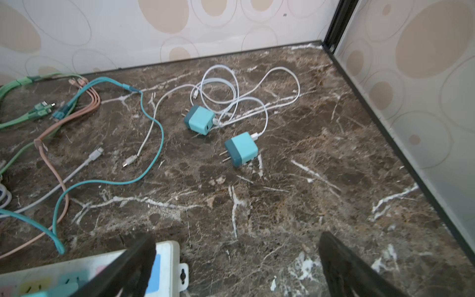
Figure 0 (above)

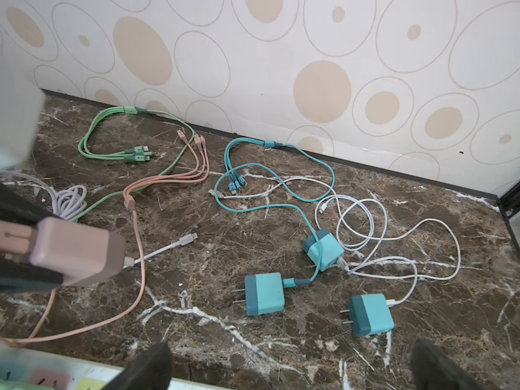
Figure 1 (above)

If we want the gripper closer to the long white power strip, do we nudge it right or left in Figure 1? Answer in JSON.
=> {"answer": "left"}
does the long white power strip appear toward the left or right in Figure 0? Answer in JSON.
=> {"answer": "left"}
